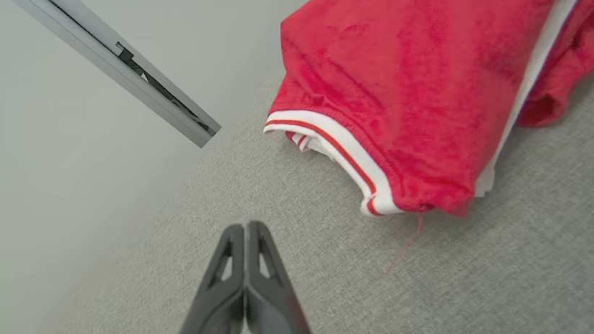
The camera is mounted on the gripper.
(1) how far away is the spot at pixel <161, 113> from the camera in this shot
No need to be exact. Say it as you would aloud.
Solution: fifty-six centimetres
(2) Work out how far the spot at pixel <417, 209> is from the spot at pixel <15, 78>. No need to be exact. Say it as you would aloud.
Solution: fifty-nine centimetres
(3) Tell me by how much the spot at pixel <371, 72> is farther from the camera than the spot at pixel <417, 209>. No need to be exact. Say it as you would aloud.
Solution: three centimetres
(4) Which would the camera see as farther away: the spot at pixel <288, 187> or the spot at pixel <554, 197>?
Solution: the spot at pixel <288, 187>
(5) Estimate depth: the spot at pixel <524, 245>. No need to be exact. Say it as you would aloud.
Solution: fifteen centimetres
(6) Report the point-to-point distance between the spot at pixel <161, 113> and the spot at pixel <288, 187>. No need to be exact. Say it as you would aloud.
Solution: forty centimetres
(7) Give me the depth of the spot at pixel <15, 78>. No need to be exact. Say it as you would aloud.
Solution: forty-seven centimetres
